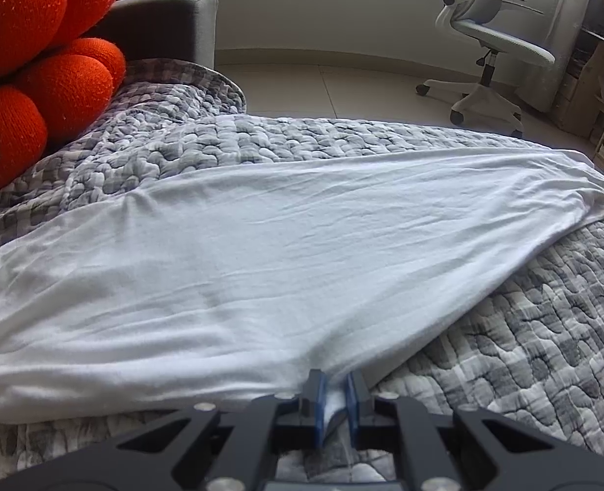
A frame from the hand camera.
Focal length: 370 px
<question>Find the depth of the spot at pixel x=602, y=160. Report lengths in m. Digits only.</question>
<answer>1.442</answer>
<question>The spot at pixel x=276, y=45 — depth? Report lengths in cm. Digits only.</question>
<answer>182.9</answer>
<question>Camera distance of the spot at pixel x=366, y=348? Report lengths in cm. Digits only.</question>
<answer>16.7</answer>
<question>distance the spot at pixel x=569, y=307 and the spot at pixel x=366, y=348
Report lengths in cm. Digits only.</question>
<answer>16.1</answer>
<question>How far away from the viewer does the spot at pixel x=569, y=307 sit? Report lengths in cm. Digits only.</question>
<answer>20.4</answer>
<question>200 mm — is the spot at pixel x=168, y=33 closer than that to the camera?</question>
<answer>No.</answer>
